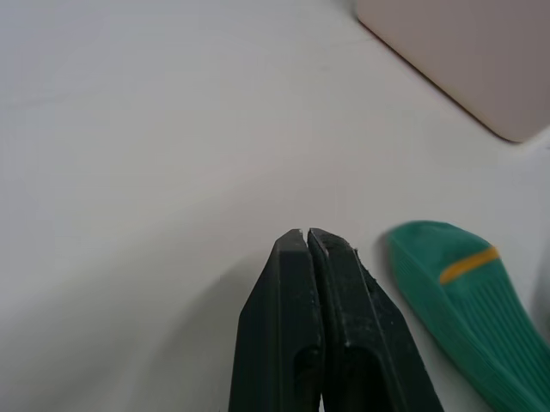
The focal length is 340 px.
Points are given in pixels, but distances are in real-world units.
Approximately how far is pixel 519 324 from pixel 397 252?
2.17 inches

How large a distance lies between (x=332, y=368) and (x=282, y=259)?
23mm

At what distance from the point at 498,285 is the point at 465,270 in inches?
0.62

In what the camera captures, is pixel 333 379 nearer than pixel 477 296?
Yes

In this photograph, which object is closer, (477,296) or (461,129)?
(477,296)

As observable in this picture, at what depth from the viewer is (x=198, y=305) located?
0.116m

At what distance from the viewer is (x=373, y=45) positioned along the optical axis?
1.060 feet

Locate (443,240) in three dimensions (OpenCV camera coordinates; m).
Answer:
(0.072, 0.017, 0.148)

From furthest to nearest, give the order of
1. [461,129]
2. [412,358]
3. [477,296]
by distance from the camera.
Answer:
[461,129] > [477,296] > [412,358]

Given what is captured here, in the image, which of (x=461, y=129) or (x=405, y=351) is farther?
(x=461, y=129)

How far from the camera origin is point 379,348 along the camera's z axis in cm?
5.6

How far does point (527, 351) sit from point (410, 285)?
0.048 metres

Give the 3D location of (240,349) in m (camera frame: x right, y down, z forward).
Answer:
(-0.008, 0.027, 0.061)

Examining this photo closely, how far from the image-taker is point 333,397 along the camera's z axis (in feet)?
0.201

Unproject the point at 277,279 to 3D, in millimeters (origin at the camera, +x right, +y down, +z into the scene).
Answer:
(-1, 15, 67)

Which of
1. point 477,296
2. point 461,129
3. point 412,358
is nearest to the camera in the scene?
point 412,358

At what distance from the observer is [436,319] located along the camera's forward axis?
12.9 cm

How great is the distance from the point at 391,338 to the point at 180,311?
79mm

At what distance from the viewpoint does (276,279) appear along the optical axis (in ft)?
0.220

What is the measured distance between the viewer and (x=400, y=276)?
14.0cm

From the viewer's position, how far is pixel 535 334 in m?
0.131

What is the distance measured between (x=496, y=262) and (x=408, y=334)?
116mm

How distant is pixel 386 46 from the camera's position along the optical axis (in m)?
0.329
